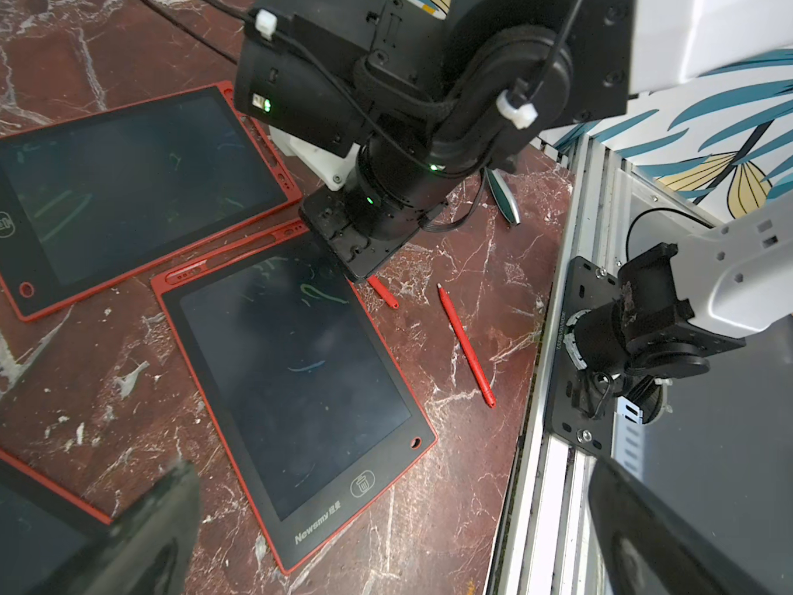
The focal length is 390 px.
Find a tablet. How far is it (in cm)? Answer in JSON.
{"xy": [101, 193], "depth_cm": 31.9}
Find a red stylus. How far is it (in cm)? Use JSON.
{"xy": [448, 305], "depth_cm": 39.0}
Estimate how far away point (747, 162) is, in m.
0.54
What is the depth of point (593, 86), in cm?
14.1
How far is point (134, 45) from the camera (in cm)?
38.7
